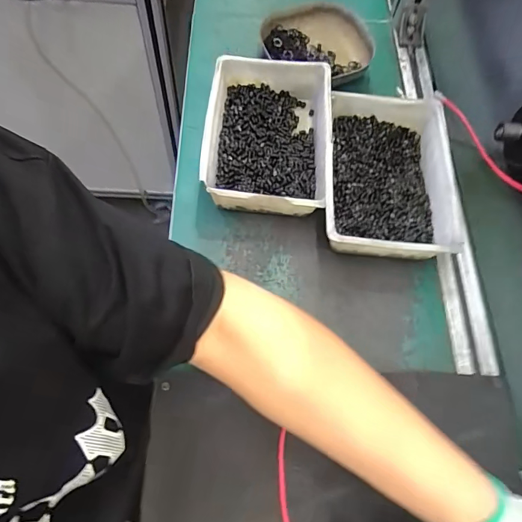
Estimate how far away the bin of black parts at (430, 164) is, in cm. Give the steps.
Edges: (394, 97), (394, 258)
True size ~ 18.5 cm
Size in pixels = 258 - 97 = 161 px
Focal length ~ 410 px
Depth = focal length * true size / size in pixels = 410 * 18.5 / 161 = 47.1 cm
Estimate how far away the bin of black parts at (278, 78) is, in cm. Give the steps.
Edges: (264, 60), (264, 212)
True size ~ 18.2 cm
Size in pixels = 212 - 60 = 152 px
Depth = focal length * true size / size in pixels = 410 * 18.2 / 152 = 49.1 cm
